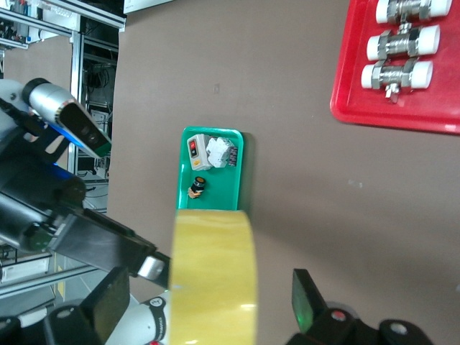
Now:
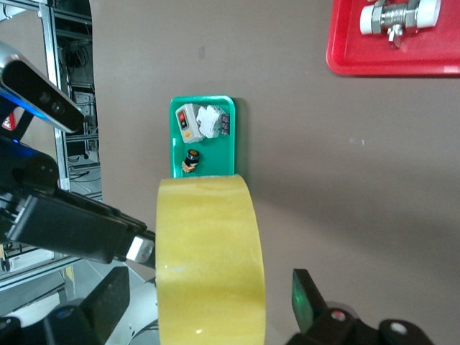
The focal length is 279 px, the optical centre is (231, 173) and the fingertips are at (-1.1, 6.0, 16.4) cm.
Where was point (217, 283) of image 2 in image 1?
[218, 300]
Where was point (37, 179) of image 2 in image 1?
[70, 198]
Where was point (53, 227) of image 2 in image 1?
[84, 242]
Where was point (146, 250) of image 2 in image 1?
[156, 269]
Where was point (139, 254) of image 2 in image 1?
[150, 271]
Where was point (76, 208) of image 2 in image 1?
[102, 226]
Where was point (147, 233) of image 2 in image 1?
[158, 254]
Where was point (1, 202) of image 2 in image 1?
[43, 216]
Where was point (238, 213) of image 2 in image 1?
[239, 243]
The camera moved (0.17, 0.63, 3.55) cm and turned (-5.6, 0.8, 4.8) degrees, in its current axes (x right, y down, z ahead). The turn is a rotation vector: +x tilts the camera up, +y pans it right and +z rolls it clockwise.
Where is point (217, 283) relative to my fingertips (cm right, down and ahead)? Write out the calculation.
Same point in image 1: (218, 300)
Lens distortion: small, but there's too little parallax to triangulate reliably
Estimated depth ≈ 13.1 cm
Right of the camera = (x - centre x) · depth / focal length = (217 - 231) · 13.1 / 279 = -0.7 cm
Down from the camera = (y - centre y) · depth / focal length = (283 - 173) · 13.1 / 279 = 5.2 cm
Offset = (right, down, depth) - fingertips = (-0.7, 5.2, 13.1) - (-1.1, 6.0, 16.4) = (0.4, -0.8, -3.3) cm
Between the fingers? maybe
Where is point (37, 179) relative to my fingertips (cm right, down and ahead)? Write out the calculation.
Same point in image 1: (70, 198)
Lens distortion: small
With the camera's turn undone = (70, 198) rotated by (5.6, -0.8, -4.8) degrees = (67, 184)
Shift in x = 67 - 37 = 30 px
Pixels from centre = 67 - 231 = -164 px
Depth = (focal length · move right - pixels from centre · move ahead) / shift = (279 · 0.17 - (-164) · 3.55) / 30 = (47.43 - (-582.2)) / 30 = 629.63 / 30 = 21.0 cm
Right of the camera ≈ -14.8 cm
Down from the camera ≈ 0.4 cm
Offset = (right, down, depth) - fingertips = (-14.8, 0.4, 21.0) - (-1.1, 6.0, 16.4) = (-13.7, -5.6, 4.6) cm
Between the fingers? no
